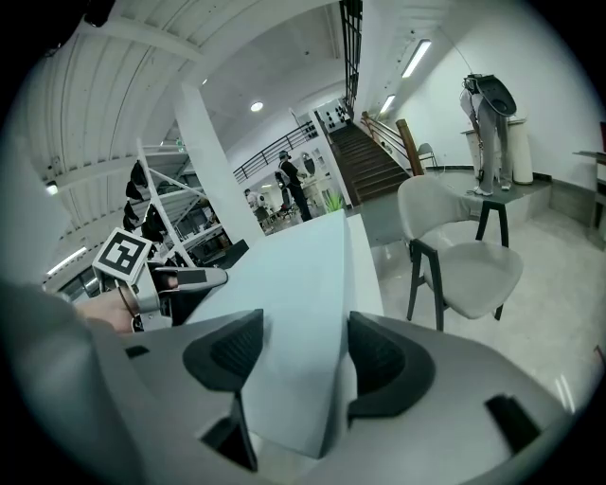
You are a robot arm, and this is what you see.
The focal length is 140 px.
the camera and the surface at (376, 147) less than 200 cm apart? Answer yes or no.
No.
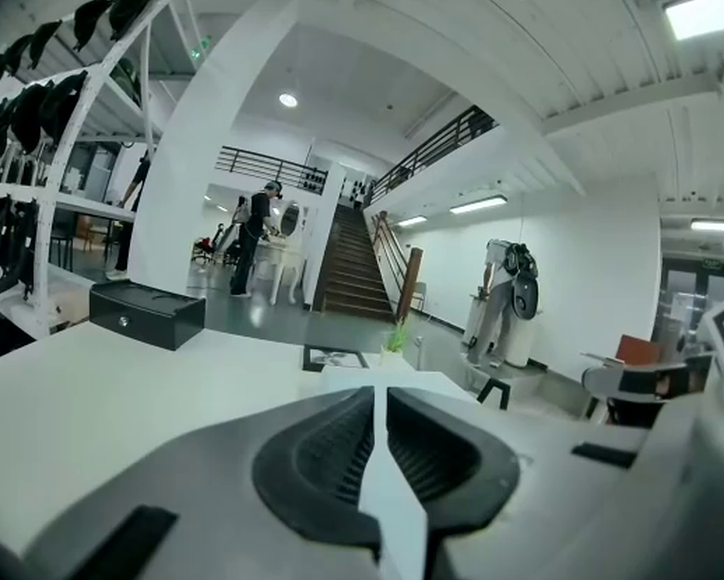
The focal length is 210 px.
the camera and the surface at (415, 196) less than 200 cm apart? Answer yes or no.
No.
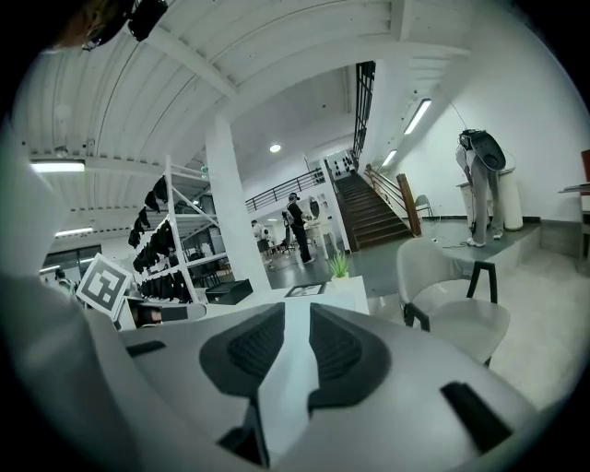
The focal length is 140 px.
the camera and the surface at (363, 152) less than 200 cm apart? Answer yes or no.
No.
